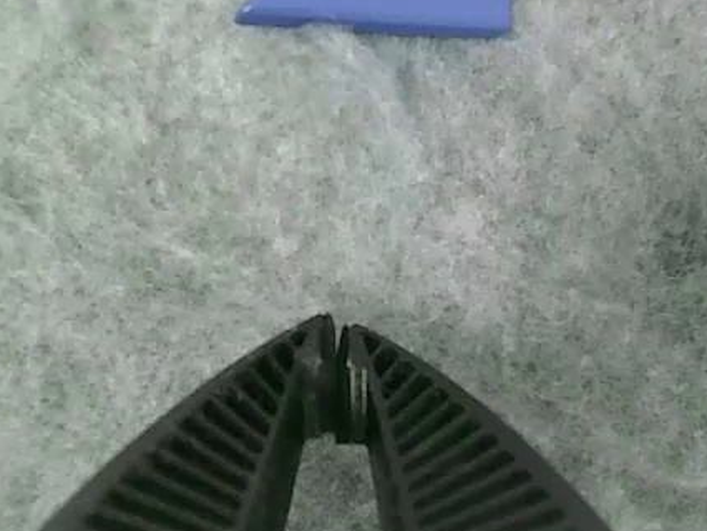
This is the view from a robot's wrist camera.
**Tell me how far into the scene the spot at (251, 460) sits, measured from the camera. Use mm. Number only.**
99

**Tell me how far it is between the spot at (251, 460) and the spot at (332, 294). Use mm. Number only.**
42

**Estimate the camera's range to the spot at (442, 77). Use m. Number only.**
0.137

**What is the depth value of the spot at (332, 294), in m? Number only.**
0.135

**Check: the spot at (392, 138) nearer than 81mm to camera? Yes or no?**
no

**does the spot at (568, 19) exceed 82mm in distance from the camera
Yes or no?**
yes

